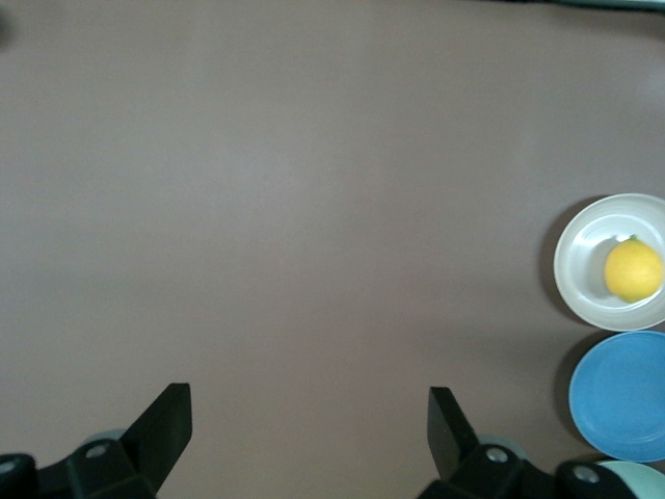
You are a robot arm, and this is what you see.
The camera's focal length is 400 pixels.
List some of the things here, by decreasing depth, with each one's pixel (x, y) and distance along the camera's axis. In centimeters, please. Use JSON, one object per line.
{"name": "blue bowl", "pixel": [617, 389], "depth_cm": 60.4}
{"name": "white bowl", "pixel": [582, 251], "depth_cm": 59.3}
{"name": "yellow lemon", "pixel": [633, 269], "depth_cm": 53.9}

